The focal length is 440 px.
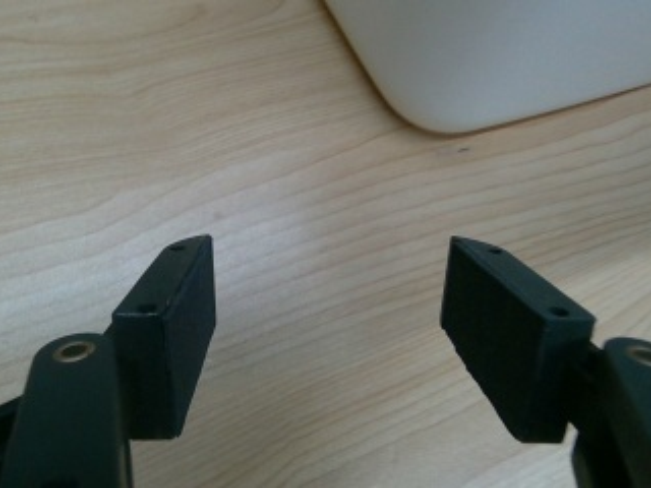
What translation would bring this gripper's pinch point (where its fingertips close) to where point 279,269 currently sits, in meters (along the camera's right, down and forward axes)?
(-0.017, 0.002, 0.054)

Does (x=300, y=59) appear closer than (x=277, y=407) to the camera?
No

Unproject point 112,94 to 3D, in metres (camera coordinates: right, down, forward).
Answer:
(-0.092, -0.065, 0.183)

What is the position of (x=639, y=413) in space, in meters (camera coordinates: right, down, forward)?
(0.040, 0.022, 0.059)

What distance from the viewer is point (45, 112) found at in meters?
0.173

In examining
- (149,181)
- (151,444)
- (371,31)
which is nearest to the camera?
(151,444)

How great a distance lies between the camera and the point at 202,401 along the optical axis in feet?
0.470

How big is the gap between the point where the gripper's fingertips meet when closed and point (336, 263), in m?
0.060

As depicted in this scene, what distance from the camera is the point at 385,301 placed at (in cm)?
17.1

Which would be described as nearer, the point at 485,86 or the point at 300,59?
the point at 485,86

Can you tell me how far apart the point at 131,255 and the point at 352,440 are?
0.102m

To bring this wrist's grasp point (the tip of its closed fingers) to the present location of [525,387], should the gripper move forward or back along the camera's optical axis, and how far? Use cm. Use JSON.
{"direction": "back", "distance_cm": 3.5}

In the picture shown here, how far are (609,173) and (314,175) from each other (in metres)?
0.145

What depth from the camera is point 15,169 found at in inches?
6.31

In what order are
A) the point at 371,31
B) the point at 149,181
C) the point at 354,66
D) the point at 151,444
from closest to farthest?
the point at 151,444
the point at 149,181
the point at 371,31
the point at 354,66

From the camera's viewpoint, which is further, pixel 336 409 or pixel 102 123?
pixel 102 123

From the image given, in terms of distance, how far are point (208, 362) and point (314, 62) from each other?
0.489 feet

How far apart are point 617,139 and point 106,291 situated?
0.814ft

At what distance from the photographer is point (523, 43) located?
0.571 feet

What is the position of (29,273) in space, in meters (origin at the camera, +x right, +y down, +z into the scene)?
(-0.105, 0.010, 0.147)

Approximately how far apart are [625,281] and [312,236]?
0.445 feet

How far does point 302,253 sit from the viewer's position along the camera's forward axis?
172mm

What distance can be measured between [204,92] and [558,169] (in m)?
0.168

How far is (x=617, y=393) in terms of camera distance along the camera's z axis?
6.5 cm

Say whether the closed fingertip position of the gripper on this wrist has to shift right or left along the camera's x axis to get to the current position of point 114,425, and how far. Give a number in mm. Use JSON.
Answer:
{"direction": "left", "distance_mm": 26}

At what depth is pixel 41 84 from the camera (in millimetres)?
178

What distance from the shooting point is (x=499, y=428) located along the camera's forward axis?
0.529 ft
